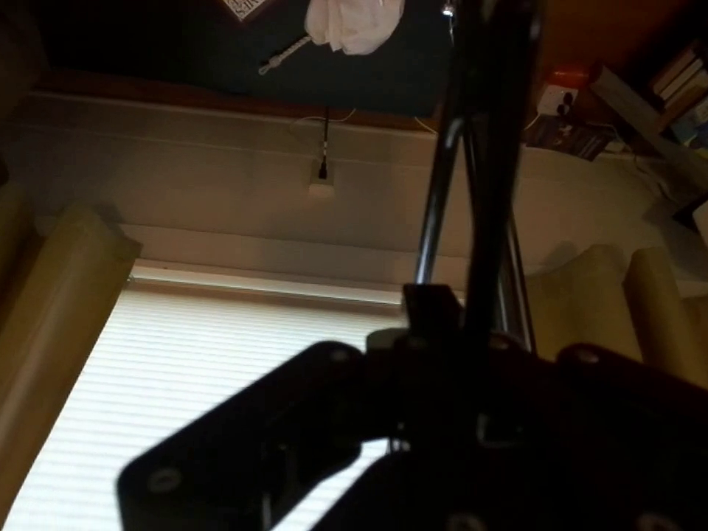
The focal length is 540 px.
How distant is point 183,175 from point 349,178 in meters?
0.490

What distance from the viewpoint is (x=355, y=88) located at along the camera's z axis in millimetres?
1235

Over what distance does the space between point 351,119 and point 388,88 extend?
1.917 feet

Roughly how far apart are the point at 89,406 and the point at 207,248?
48.7cm

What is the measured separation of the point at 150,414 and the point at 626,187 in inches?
63.75

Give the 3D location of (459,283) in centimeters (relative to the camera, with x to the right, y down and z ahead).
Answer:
(26.6, 4.6, 138.5)

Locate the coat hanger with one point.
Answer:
(500,162)

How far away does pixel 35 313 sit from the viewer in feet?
3.193

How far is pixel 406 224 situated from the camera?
1562 millimetres

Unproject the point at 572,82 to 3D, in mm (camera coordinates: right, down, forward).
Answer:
(669, -564, 1701)

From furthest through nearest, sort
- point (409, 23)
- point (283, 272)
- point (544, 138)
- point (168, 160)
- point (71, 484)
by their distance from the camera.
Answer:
point (544, 138), point (168, 160), point (283, 272), point (409, 23), point (71, 484)

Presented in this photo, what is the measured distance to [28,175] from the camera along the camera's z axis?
1446 mm

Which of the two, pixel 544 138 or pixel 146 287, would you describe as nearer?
pixel 146 287

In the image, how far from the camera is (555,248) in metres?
1.603

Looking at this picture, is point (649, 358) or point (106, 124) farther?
point (106, 124)

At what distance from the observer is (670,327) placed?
1.109 metres

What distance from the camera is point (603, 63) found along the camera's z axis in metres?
1.688

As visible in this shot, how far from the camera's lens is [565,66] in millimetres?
1697
